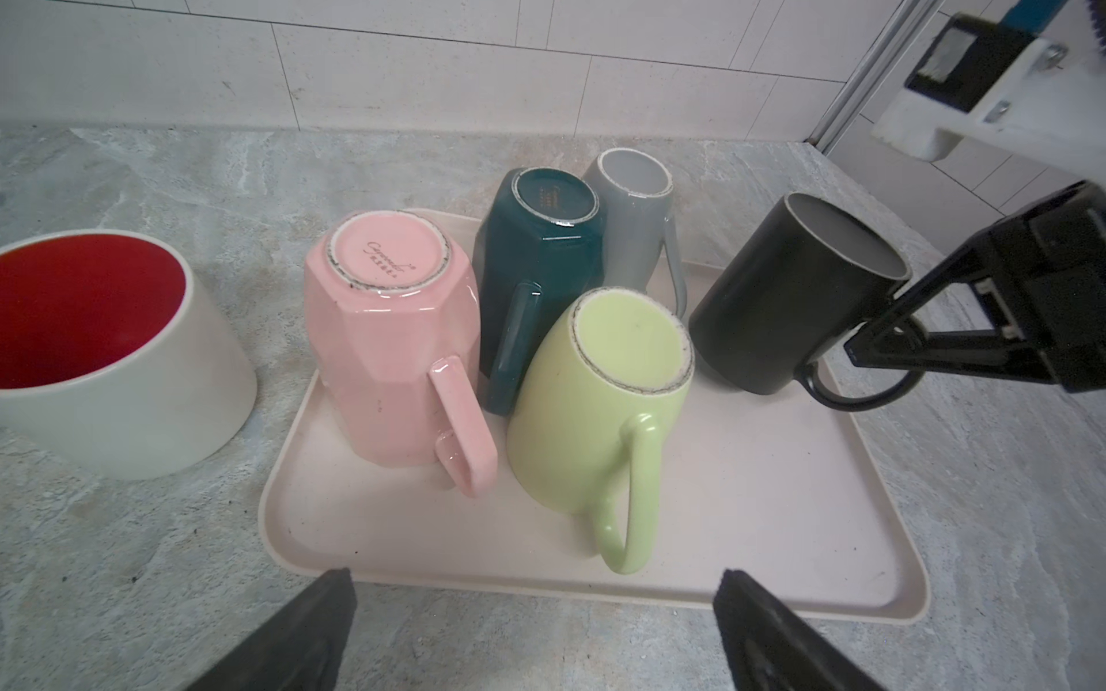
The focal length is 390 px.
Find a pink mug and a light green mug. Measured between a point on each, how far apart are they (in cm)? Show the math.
Pink mug: pixel (389, 281), depth ~ 15.0 cm
Light green mug: pixel (608, 375), depth ~ 15.4 cm
Difference across the image ~ 9.2 cm
Depth difference = 15.4 - 15.0 = 0.4 cm
Straight-line distance = sqrt(difference across the image**2 + depth difference**2) = sqrt(9.2**2 + 0.4**2) = 9.2 cm
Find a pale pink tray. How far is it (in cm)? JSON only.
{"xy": [777, 505], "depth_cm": 25.5}
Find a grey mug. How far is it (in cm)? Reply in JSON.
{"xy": [628, 176], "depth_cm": 24.6}
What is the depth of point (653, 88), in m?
0.519
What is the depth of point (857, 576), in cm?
23.8
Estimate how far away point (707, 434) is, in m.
0.275
